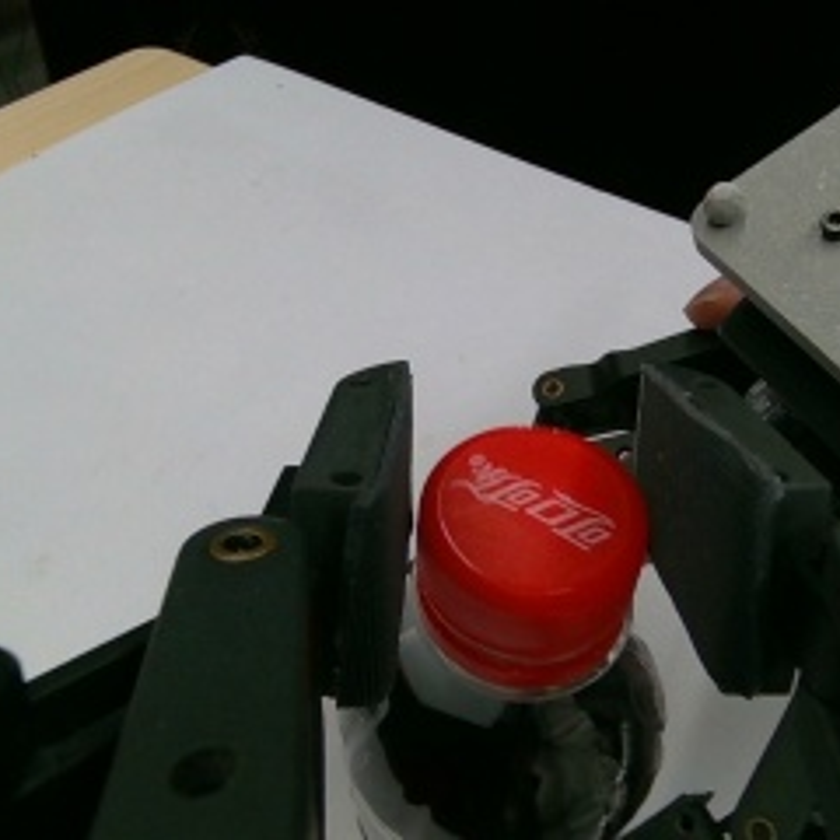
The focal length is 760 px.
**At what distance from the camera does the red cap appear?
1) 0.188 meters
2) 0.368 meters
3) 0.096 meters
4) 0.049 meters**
3

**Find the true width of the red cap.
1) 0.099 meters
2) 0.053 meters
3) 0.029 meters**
3

